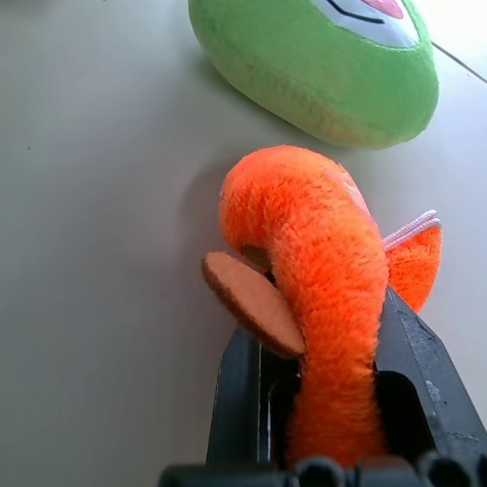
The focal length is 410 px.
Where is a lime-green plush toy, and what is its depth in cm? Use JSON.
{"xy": [339, 64], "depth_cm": 12.5}
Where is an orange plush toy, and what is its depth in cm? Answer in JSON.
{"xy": [294, 211], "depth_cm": 7.6}
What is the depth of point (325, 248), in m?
0.07
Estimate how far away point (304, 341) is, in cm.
6.4
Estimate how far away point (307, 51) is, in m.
0.12
